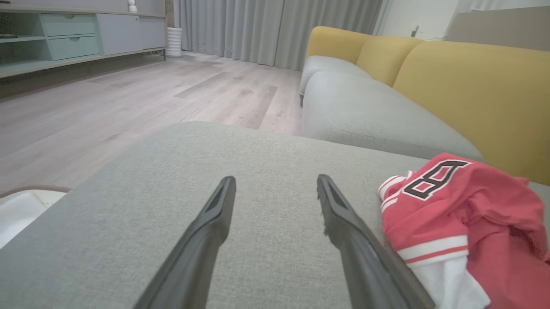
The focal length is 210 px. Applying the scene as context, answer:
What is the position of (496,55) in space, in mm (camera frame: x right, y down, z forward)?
(850, -418, 749)

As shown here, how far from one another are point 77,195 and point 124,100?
1.46 metres

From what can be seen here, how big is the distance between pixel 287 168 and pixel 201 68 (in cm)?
271.0

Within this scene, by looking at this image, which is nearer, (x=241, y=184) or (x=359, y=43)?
(x=241, y=184)

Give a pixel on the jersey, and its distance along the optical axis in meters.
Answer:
(472, 214), 0.186 meters

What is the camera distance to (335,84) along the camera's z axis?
108.6cm

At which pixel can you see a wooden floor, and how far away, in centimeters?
(128, 107), 131.5 centimeters

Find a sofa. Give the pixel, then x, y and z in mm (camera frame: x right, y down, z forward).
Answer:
[472,85], at (801, -318, 812)

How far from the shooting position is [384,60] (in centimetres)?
168.5

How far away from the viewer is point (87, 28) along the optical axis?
1.52 metres

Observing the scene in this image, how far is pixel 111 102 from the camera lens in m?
1.35

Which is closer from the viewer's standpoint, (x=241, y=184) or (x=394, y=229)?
(x=394, y=229)

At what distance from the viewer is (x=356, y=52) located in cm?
250.0

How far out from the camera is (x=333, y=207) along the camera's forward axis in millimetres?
81

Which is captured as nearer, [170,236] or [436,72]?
[170,236]

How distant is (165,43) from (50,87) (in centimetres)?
147.2

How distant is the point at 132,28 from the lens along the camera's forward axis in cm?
194.9

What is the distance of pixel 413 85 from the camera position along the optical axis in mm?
1242

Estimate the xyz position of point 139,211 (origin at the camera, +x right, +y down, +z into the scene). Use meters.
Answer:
(-0.154, 0.054, 0.235)

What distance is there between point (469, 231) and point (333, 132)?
0.50 meters
